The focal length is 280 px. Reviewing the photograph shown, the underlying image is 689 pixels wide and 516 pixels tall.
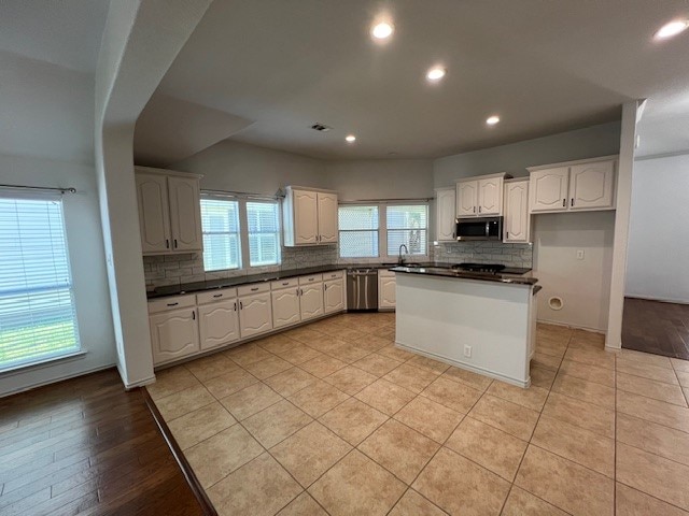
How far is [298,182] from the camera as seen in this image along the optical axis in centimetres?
514

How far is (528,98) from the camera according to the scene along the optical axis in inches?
116

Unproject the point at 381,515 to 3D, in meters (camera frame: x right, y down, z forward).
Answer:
(0.20, 1.39, 1.51)

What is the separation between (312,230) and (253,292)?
1.56m

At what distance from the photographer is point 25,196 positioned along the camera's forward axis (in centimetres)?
286

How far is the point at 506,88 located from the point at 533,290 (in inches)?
77.9

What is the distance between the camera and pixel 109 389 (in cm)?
294

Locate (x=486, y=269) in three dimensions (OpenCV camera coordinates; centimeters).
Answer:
(225, 18, 449)

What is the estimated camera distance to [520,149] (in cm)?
448

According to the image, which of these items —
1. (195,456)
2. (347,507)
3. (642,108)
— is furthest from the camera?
(642,108)

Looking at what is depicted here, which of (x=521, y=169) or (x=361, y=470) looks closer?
(x=361, y=470)

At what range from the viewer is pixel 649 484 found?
166 centimetres

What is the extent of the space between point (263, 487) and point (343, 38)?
2.99 metres

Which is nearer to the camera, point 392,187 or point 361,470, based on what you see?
point 361,470

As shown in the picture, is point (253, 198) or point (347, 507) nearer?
point (347, 507)

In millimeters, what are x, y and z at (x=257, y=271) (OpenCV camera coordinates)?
(-1412, 219, 4590)

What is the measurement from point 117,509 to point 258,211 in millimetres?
3746

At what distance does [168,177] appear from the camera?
3.40m

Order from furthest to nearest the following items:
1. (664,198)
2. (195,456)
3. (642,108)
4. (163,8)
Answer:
(664,198), (642,108), (195,456), (163,8)

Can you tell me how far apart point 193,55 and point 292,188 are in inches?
102

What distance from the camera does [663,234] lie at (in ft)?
17.5

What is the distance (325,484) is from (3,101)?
378 cm

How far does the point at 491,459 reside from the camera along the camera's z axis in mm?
1862
